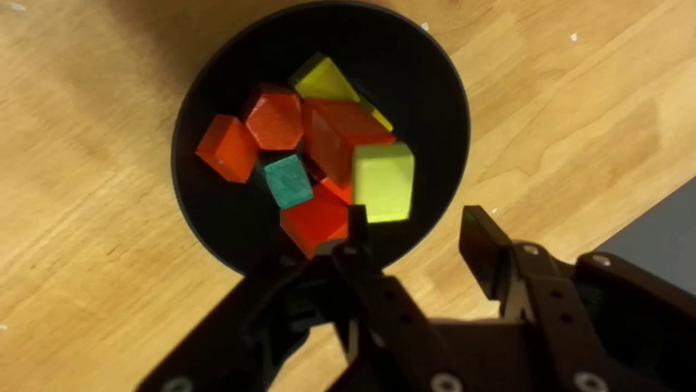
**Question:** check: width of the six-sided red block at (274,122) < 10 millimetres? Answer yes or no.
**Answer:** no

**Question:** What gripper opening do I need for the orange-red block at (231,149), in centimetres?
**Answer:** Roughly 3.4 centimetres.

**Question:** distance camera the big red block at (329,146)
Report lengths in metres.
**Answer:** 0.217 metres or so.

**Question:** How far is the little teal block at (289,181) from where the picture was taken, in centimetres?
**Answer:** 25.0 centimetres, roughly.

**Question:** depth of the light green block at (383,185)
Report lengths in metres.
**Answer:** Depth: 0.197 metres.

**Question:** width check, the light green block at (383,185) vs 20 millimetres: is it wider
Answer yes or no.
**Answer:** yes

